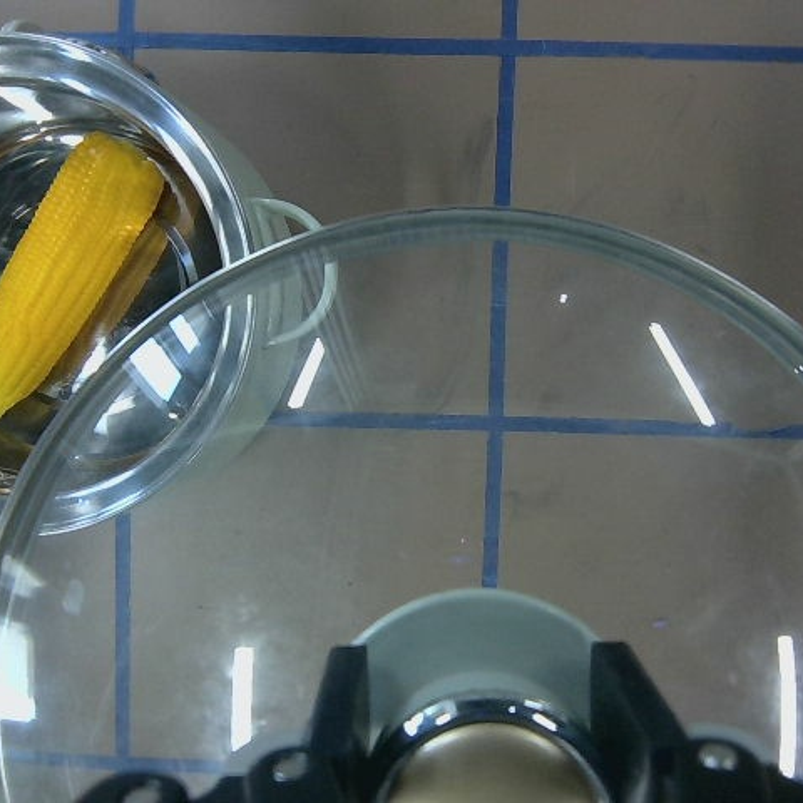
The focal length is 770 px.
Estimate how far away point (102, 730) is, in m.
0.50
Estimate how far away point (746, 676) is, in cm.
49.5
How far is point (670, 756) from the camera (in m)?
0.11
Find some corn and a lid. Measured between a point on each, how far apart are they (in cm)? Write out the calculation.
Corn: pixel (99, 204), depth ≈ 40.1 cm
Lid: pixel (537, 405), depth ≈ 50.0 cm
Offset in the image plane ≈ 26.4 cm
Depth offset = 50.0 − 40.1 = 9.9 cm
Total distance = √(offset in the image plane² + depth offset²) = √(26.4² + 9.9²) = 28.2 cm
